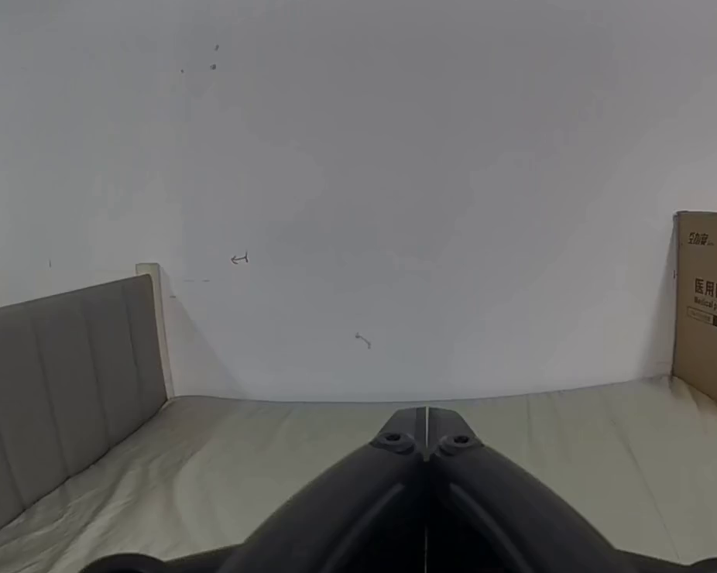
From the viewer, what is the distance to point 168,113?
117.1cm

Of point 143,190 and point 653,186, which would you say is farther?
point 143,190

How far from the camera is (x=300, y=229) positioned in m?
1.18

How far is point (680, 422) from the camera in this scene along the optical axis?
817 millimetres

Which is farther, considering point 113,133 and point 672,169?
point 113,133

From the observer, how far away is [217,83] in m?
1.14

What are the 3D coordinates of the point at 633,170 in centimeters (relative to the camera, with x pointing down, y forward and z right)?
(-31.4, 104.8, 77.5)

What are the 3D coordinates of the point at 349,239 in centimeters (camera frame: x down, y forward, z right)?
(-12.3, 116.7, -2.5)

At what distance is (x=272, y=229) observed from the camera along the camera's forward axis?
1186mm

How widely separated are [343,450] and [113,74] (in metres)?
1.28

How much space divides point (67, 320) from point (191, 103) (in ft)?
2.29

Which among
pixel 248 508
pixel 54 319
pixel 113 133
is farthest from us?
pixel 113 133

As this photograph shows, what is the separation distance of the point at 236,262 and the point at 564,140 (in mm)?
969

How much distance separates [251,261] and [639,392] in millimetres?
1133

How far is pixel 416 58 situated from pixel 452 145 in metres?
0.26

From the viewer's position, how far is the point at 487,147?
3.572ft

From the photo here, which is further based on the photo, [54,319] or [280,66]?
[280,66]

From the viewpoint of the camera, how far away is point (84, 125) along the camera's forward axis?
120.8 cm

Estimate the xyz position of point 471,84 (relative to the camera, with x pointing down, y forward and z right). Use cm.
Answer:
(-54.0, 106.5, 29.6)

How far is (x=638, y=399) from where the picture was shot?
987 millimetres

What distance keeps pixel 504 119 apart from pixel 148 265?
109.7 cm

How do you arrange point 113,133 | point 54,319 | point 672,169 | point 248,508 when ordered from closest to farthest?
point 248,508 → point 54,319 → point 672,169 → point 113,133

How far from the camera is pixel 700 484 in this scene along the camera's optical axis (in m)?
0.58
